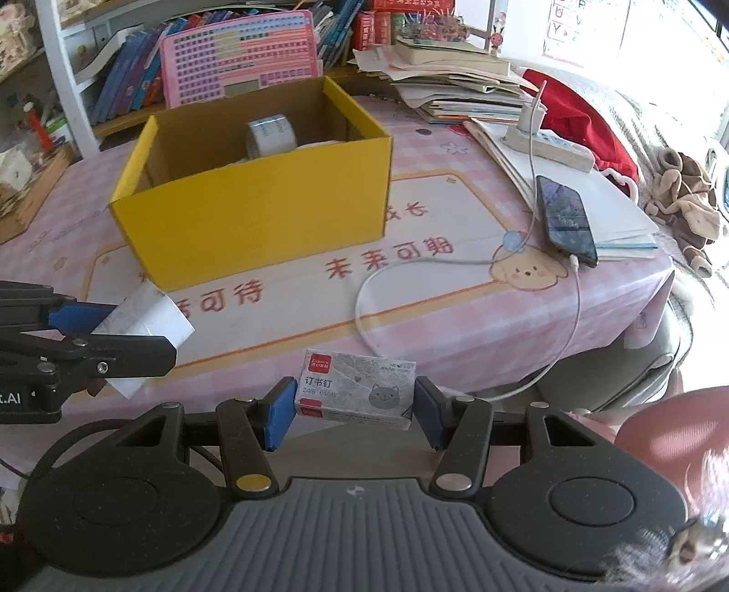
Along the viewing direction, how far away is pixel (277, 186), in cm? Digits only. 26.1
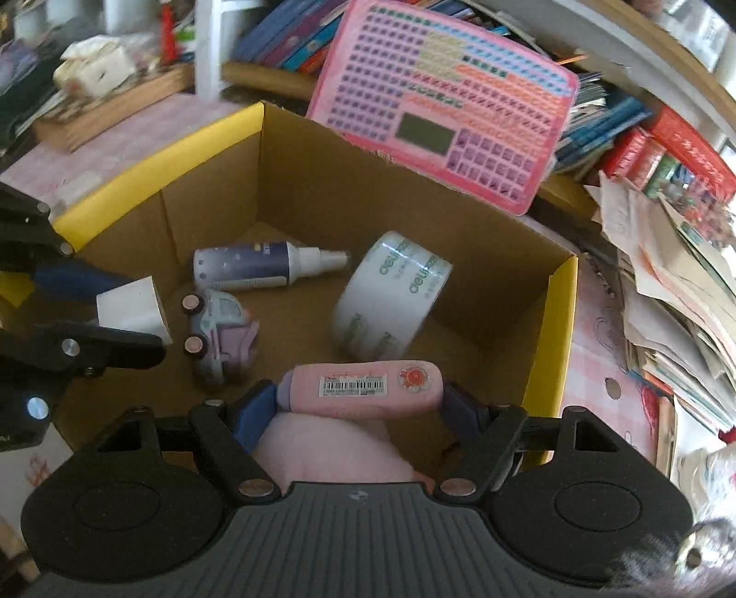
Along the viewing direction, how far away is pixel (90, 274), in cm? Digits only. 11.3
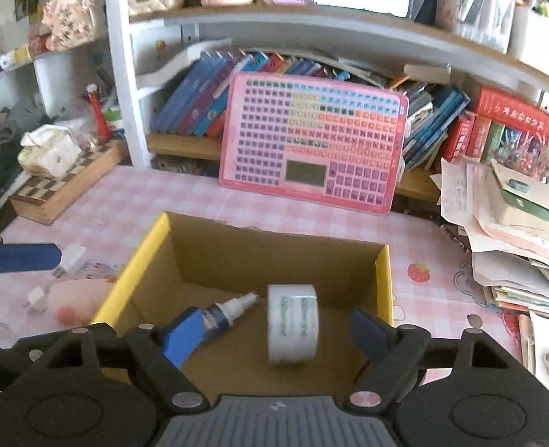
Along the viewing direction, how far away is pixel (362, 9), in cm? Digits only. 36.4
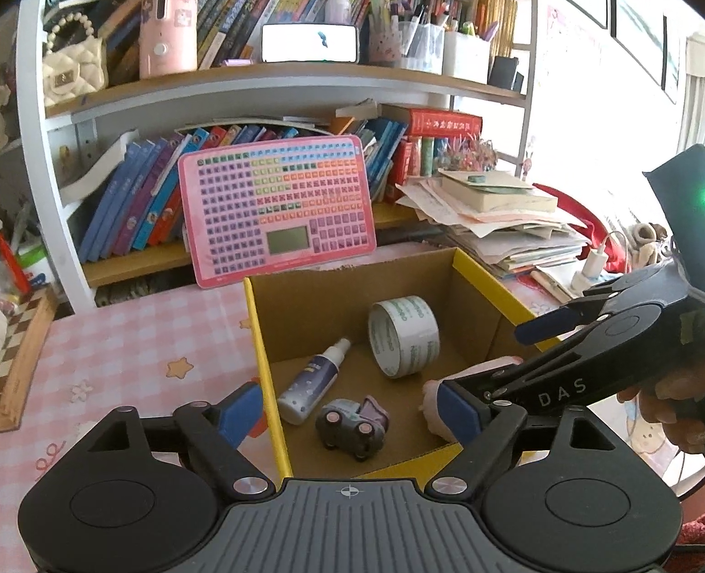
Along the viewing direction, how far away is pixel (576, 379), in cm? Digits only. 11.0
